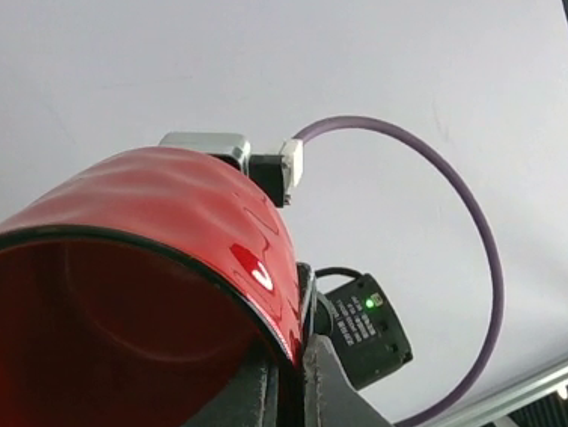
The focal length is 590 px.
**Which is further into the scene, the surface at (458, 270) or the surface at (5, 399)? Reply in plain English.**
The surface at (458, 270), by depth.

**I want to know how far the surface at (271, 374) is from the camera. Reply in plain English.**
Looks like 113 mm.

**What distance separates the surface at (559, 260) from the camera? Reply in plain English.**
Roughly 815 mm.

**Compute the norm of the vector from the surface at (315, 251) to the surface at (559, 260). Reply in plain English.**
About 350 mm, straight-line.

**Depth of the surface at (106, 293) from the viewer? Reply in plain English.**
181 mm.

**The surface at (315, 251) is how far from the camera? Reply in plain English.**
Depth: 762 mm.

**Estimate depth: the surface at (324, 70). Reply in plain English.**
Maybe 719 mm.

**If I drew a straight line from the surface at (106, 293) to the surface at (5, 399), how long would it be? Reply in plain English.**
It's about 44 mm.

